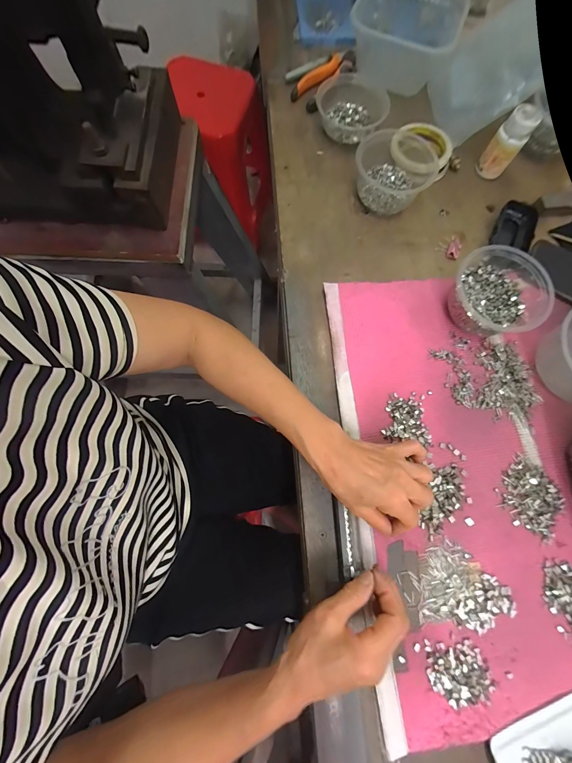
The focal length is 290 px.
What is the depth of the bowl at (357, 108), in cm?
48.6
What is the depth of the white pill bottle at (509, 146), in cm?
45.2
